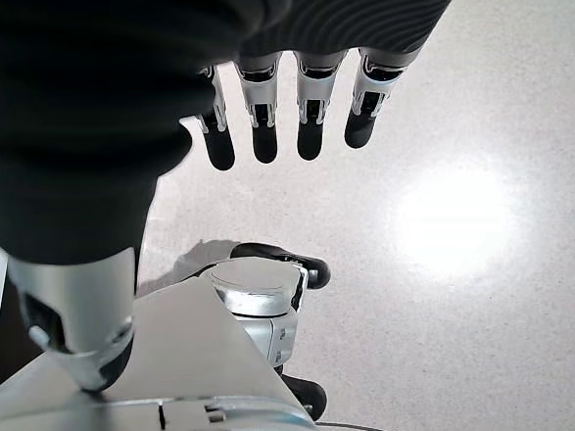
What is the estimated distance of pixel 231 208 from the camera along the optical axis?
664 mm

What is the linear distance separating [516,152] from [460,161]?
0.102 m

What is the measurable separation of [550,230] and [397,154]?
31.0cm

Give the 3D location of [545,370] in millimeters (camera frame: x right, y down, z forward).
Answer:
(457, 276, 515)

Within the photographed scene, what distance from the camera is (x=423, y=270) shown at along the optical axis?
22.59 inches

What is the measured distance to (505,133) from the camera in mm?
581

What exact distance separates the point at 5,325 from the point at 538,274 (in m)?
0.994

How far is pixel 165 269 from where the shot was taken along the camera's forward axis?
0.677m

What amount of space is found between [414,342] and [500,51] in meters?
0.597

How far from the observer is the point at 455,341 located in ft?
1.795

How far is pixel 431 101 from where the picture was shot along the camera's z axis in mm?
613

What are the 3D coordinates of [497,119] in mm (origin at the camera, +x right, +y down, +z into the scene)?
(409, -188, 587)

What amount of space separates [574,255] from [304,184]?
1.697 ft

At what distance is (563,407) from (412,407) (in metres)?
0.255

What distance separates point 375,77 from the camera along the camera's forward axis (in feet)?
0.344

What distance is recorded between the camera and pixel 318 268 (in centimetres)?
57.4

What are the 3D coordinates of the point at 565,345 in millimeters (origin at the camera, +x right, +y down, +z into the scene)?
(494, 231, 515)

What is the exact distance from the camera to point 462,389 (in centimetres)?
53.4
